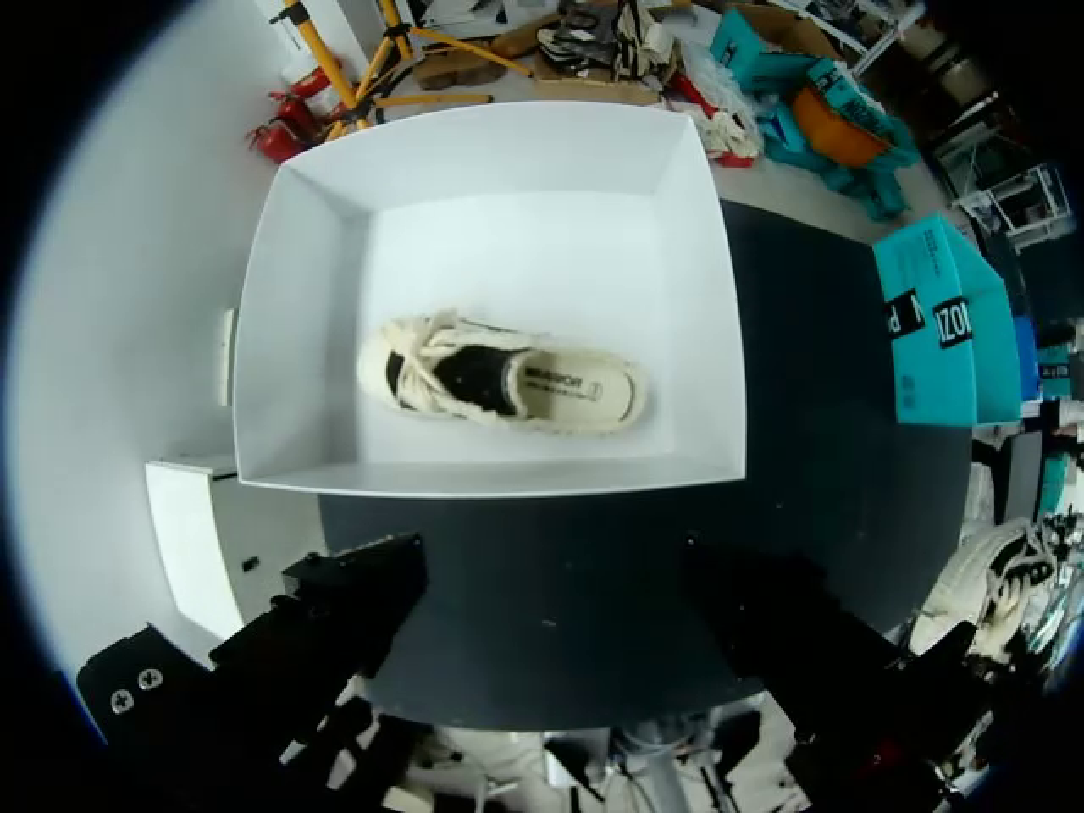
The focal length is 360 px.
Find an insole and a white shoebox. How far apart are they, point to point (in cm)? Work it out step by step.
Insole: at (569, 388), depth: about 31.7 cm
White shoebox: at (563, 219), depth: about 33.8 cm
Difference across the image: about 18.3 cm
Depth difference = 33.8 - 31.7 = 2.1 cm
Straight-line distance = sqrt(difference across the image^2 + depth difference^2) = sqrt(18.3^2 + 2.1^2) = 18.4 cm
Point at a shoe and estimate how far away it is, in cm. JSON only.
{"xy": [446, 365], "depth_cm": 27.6}
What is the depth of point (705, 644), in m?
0.347
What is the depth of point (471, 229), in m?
0.337
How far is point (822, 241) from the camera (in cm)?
34.5
